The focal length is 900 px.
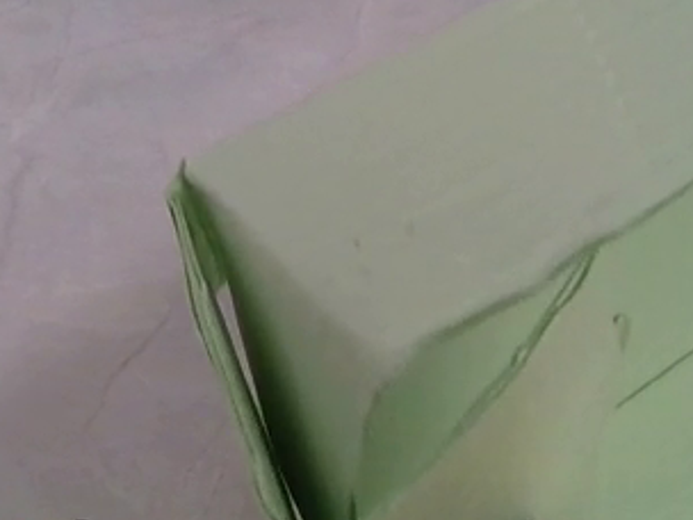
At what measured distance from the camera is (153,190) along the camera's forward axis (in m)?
0.221

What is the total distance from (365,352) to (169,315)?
0.448ft

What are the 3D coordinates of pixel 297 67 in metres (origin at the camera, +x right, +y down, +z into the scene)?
(-0.014, -0.053, 0.245)

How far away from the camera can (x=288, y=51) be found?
24.9 centimetres

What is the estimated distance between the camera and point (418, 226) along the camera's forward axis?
74 mm

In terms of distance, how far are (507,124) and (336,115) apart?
0.051ft

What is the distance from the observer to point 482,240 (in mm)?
73

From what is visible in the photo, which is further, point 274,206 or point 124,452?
point 124,452

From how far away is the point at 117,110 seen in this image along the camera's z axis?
9.45 inches

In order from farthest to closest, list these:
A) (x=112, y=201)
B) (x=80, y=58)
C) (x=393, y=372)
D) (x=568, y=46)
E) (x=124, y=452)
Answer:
(x=80, y=58) > (x=112, y=201) > (x=124, y=452) > (x=568, y=46) > (x=393, y=372)

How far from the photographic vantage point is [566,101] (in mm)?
83

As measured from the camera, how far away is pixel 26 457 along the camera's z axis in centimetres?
18.0

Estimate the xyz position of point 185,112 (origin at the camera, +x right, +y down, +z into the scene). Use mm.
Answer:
(-43, -39, 237)

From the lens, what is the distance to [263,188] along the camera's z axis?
3.02 inches

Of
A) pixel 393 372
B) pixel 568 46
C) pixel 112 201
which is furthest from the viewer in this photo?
pixel 112 201

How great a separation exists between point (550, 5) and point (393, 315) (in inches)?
1.66

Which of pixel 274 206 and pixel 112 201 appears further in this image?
pixel 112 201

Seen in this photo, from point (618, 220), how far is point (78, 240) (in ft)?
0.536

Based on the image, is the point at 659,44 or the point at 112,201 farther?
the point at 112,201

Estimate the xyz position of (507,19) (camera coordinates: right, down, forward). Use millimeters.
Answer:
(16, -25, 91)

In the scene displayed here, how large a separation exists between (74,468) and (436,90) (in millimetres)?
126

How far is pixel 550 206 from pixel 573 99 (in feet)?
0.045

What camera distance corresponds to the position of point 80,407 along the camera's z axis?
186mm
